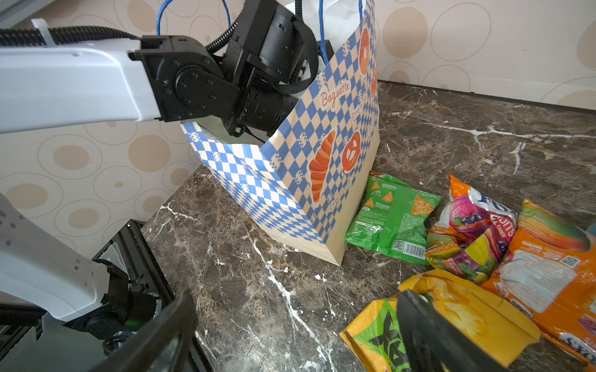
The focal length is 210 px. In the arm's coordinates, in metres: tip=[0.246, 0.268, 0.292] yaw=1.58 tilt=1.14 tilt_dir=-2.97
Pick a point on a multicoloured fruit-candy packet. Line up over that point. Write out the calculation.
Multicoloured fruit-candy packet: pixel (470, 235)
Going straight down, the gripper lands at: (357, 333)
Gap right in the picture ≈ 0.176 m
Gap up in the picture ≈ 0.101 m
Picture right, in the arm's axes = (cos(yaw), sin(yaw)) = (cos(1.58), sin(1.58)) = (-0.009, 1.000)
Picture up, in the arm's axes = (-sin(yaw), cos(yaw)) = (-1.000, -0.009)
Move = gap right × picture right + gap up × picture up = 0.176 × (-0.009, 1.000) + 0.101 × (-1.000, -0.009) = (-0.103, 0.175) m
Target = tip + move = (0.246, 0.268) + (-0.103, 0.175) = (0.143, 0.443) m
Distance to move = √((-0.103)² + 0.175²) = 0.203 m
Lined up before the move (within 0.02 m)? 0.203 ≥ 0.02, so no
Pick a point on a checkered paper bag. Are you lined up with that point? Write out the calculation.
Checkered paper bag: pixel (296, 181)
Going straight down, the gripper lands at: (357, 333)
Gap right in the picture ≈ -0.016 m
Gap up in the picture ≈ 0.105 m
Picture right, in the arm's axes = (cos(yaw), sin(yaw)) = (cos(1.58), sin(1.58)) = (-0.009, 1.000)
Picture up, in the arm's axes = (-sin(yaw), cos(yaw)) = (-1.000, -0.009)
Move = gap right × picture right + gap up × picture up = -0.016 × (-0.009, 1.000) + 0.105 × (-1.000, -0.009) = (-0.105, -0.017) m
Target = tip + move = (0.246, 0.268) + (-0.105, -0.017) = (0.141, 0.251) m
Distance to move = √((-0.105)² + (-0.017)²) = 0.106 m
Lined up (within 0.02 m)? 0.106 ≥ 0.02, so no
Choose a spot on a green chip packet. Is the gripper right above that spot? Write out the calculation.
Green chip packet: pixel (388, 230)
Going straight down, the gripper lands at: (357, 333)
Gap right in the picture ≈ 0.071 m
Gap up in the picture ≈ 0.123 m
Picture right, in the arm's axes = (cos(yaw), sin(yaw)) = (cos(1.58), sin(1.58)) = (-0.009, 1.000)
Picture up, in the arm's axes = (-sin(yaw), cos(yaw)) = (-1.000, -0.009)
Move = gap right × picture right + gap up × picture up = 0.071 × (-0.009, 1.000) + 0.123 × (-1.000, -0.009) = (-0.124, 0.070) m
Target = tip + move = (0.246, 0.268) + (-0.124, 0.070) = (0.122, 0.338) m
Distance to move = √((-0.124)² + 0.070²) = 0.142 m
Lined up (within 0.02 m)? 0.142 ≥ 0.02, so no
